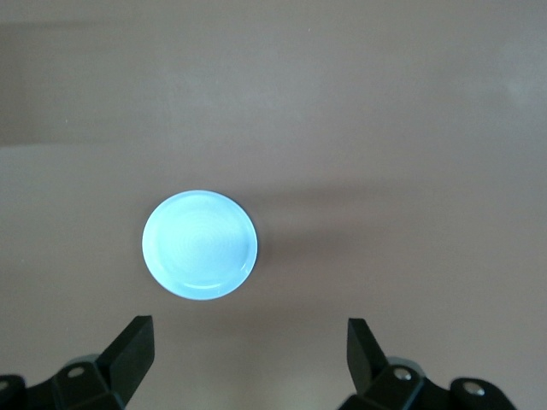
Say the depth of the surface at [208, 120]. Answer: roughly 20.3 inches
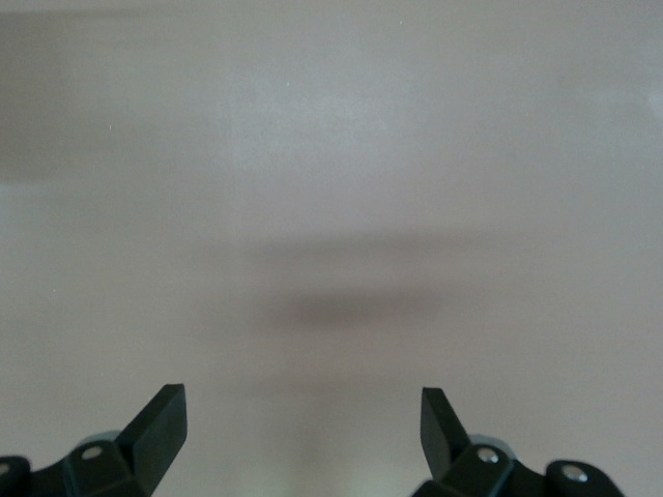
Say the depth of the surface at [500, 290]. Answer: roughly 22.2 inches
